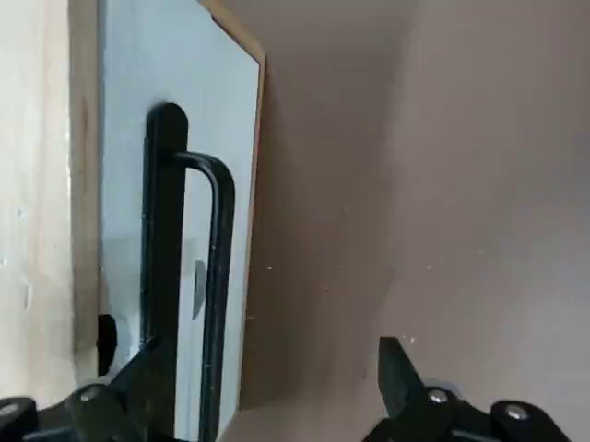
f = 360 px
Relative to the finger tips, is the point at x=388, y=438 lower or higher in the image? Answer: Lower.
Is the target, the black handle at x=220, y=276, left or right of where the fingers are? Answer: Left.
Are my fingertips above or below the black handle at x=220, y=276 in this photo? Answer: Below.
